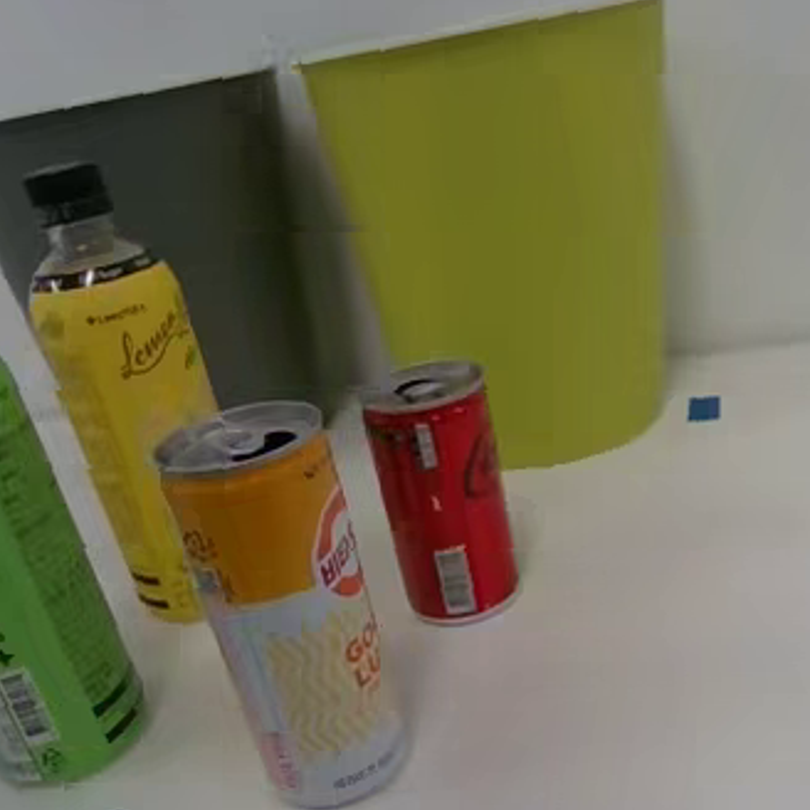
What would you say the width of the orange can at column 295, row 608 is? Approx. 2.0in.
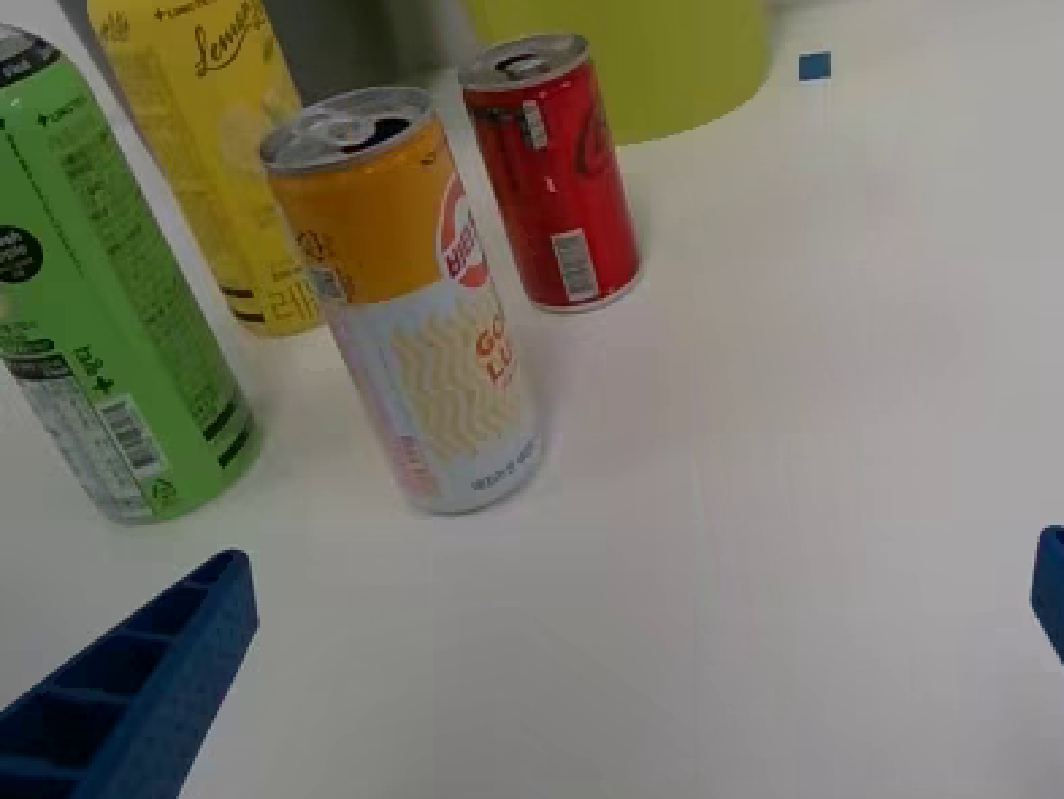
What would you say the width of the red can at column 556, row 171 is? Approx. 2.0in.
